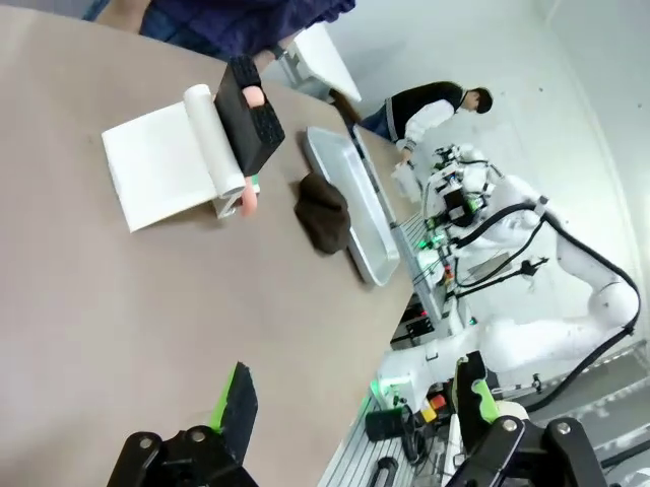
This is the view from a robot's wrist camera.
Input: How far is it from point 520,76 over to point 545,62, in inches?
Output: roughly 12.9 inches
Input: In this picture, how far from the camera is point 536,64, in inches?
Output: roughly 106.9 inches
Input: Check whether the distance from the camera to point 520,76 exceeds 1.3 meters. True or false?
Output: true
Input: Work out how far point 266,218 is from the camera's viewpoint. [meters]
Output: roughly 0.490 meters
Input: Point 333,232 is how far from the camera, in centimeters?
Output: roughly 57.2 centimeters
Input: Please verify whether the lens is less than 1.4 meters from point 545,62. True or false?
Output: false
